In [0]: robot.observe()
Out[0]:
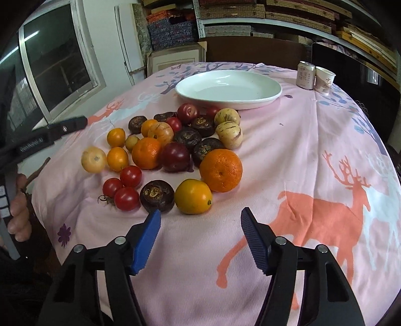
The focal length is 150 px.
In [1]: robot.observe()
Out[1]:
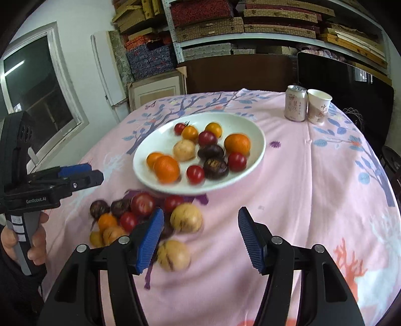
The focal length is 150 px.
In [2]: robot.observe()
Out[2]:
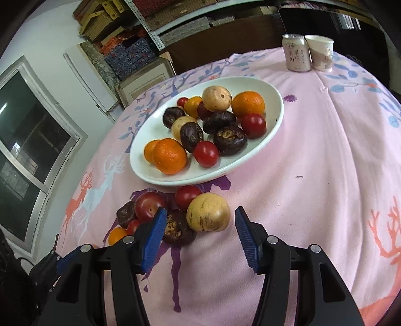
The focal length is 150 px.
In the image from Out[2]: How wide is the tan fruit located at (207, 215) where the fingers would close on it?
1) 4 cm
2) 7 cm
1

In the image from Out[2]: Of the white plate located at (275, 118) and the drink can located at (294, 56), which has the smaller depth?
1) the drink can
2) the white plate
2

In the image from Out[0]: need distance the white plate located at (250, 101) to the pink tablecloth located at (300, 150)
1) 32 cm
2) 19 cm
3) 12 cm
3

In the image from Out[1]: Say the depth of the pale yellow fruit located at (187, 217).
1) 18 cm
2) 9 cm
1

